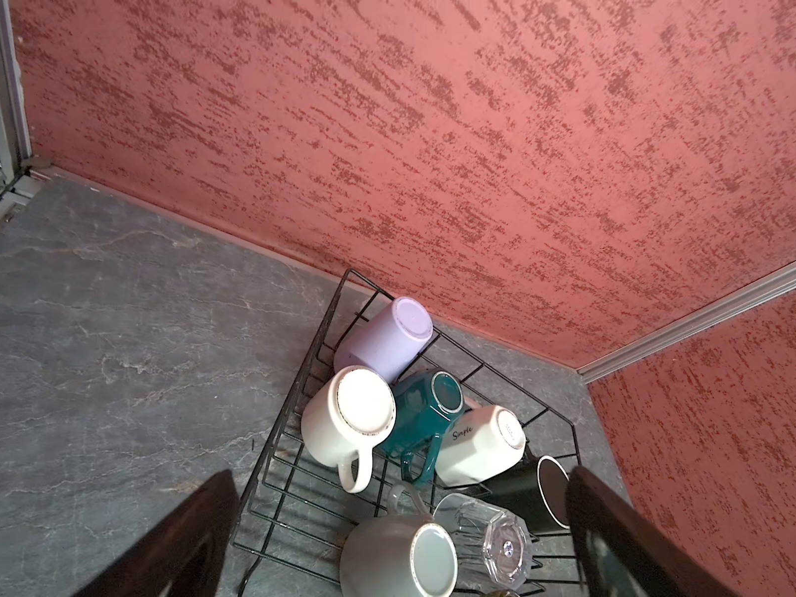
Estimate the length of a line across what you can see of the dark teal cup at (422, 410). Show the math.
Physical size ≈ 12.2 cm
Edge pixels: (400, 459), (442, 369)
Size in the image = √((442 - 400)² + (459 - 369)²) = 99 px
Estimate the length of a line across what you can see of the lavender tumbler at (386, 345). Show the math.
Physical size ≈ 6.9 cm
Edge pixels: (365, 325), (407, 365)
Size in the image = √((407 - 365)² + (365 - 325)²) = 58 px
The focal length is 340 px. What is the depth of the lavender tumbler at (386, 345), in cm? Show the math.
Distance from the camera = focal length × physical size / size in the image = 340 × 6.9 / 58 = 40.4 cm
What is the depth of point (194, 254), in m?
0.452
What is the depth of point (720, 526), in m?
0.671
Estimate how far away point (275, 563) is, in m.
0.331
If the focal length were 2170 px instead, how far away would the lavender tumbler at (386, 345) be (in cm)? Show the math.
Distance from the camera = focal length × physical size / size in the image = 2170 × 6.9 / 58 = 258.2 cm
